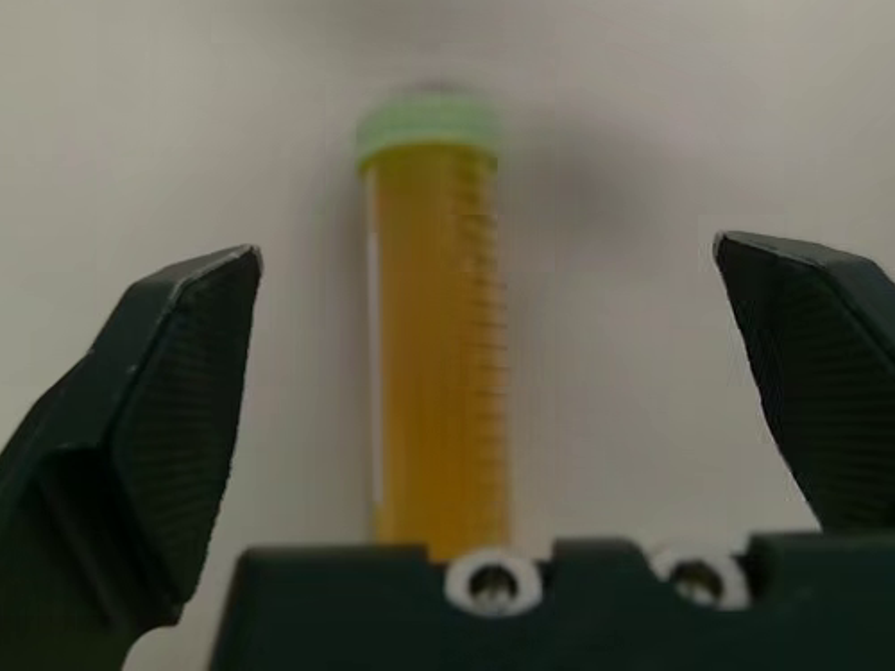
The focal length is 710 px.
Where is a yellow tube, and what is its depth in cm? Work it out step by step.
Position in the image: (426, 145)
Edge pixels: (370, 327), (502, 322)
Size in pixels = √((502 − 370)² + (327 − 322)²) = 132 px
Real size ≈ 2.7 cm
Depth = focal length × real size / size in pixels = 710 × 2.7 / 132 = 14.5 cm
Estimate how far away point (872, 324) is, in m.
0.068
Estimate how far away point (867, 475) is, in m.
0.069
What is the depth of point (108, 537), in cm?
6.3
